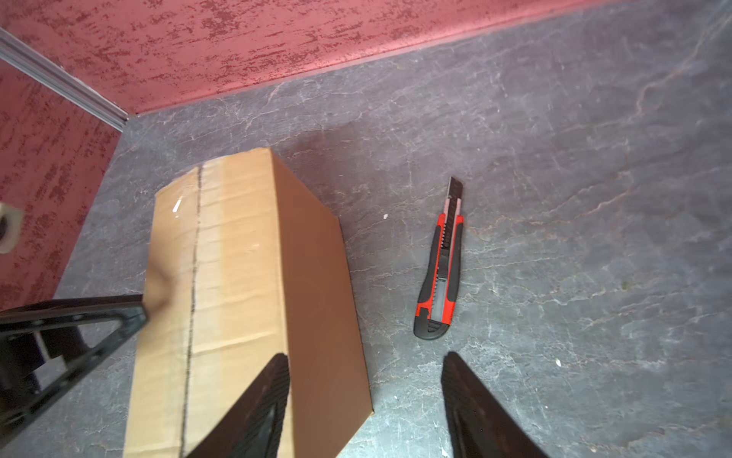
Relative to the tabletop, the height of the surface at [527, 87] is 0 inches.
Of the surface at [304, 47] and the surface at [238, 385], the surface at [238, 385] is higher.
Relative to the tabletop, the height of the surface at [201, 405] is 7 inches.
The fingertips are 9 inches off the tabletop.
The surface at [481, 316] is 0 inches above the tabletop.
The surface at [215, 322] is 7 inches above the tabletop.
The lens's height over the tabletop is 13 inches.
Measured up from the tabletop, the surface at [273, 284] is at 6 inches.
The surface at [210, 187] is 7 inches above the tabletop.
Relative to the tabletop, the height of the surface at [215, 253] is 7 inches.
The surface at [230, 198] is 7 inches above the tabletop.
